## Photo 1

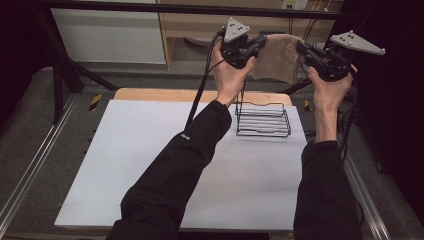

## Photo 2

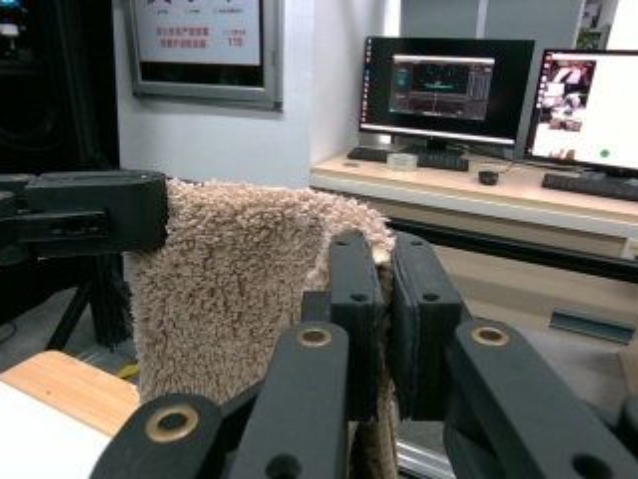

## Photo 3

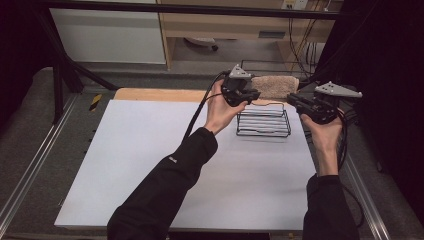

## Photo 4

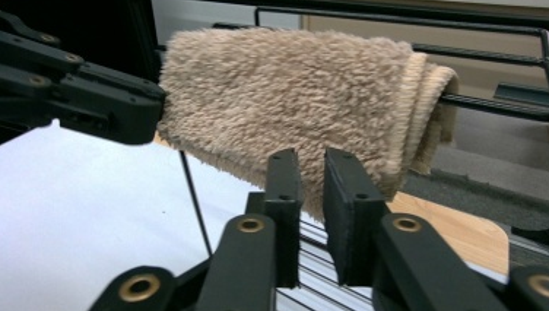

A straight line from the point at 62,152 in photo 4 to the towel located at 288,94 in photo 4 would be 0.57 m long.
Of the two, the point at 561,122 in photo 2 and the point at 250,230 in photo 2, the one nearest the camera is the point at 250,230 in photo 2.
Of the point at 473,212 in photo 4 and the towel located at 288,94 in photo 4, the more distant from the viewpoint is the point at 473,212 in photo 4.
